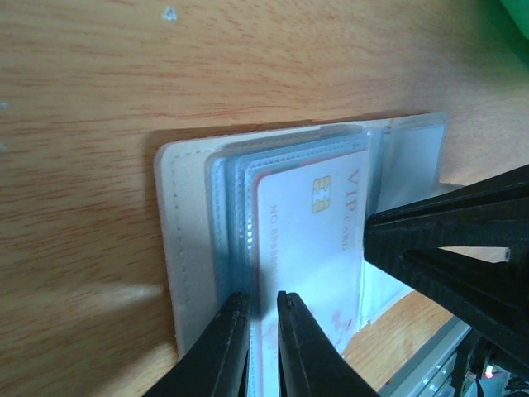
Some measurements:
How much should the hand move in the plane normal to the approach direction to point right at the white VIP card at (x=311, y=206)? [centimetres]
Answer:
Move the gripper 1.4 cm to the right and 2.5 cm up.
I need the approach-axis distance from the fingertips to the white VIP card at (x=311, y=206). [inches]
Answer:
I'd say 0.8 in.
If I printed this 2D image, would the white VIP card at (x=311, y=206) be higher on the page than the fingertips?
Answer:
Yes.
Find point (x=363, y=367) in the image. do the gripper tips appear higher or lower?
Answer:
In the image, the gripper tips appear higher than point (x=363, y=367).
